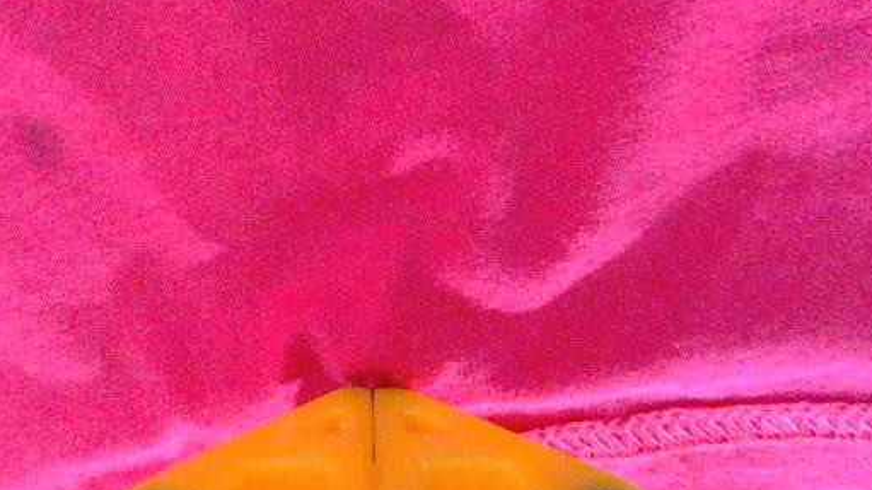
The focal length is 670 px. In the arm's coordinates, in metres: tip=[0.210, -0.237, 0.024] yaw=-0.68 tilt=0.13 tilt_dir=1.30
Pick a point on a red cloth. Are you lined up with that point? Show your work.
Red cloth: pixel (396, 86)
Going straight down, the gripper lands at: (376, 406)
Offset right in the picture ≈ 0.004 m
Offset up in the picture ≈ 0.047 m
Picture right, in the arm's axes = (cos(yaw), sin(yaw)) = (cos(-0.68), sin(-0.68)) = (0.778, -0.629)
Picture up, in the arm's axes = (-sin(yaw), cos(yaw)) = (0.629, 0.778)
Move = offset right * picture right + offset up * picture up = 0.004 * (0.778, -0.629) + 0.047 * (0.629, 0.778) = (0.033, 0.034) m
Goal = tip + move = (0.210, -0.237) + (0.033, 0.034) = (0.243, -0.203) m
Length of the move = sqrt(0.033^2 + 0.034^2) = 0.047 m
Lined up (within 0.02 m)? 0.047 >= 0.02, so no
